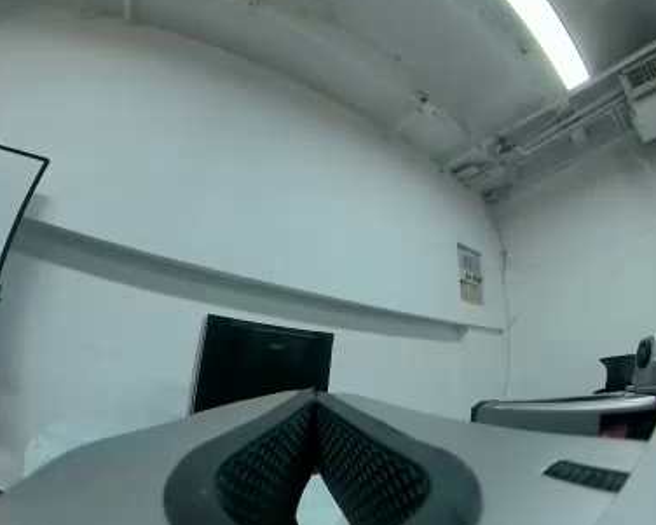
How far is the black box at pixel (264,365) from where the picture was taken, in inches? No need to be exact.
28 in
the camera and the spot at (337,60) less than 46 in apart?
Nope
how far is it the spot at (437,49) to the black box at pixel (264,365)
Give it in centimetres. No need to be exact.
224 cm
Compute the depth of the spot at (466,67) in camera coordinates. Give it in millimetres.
1600 mm
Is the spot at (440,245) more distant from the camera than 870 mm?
Yep
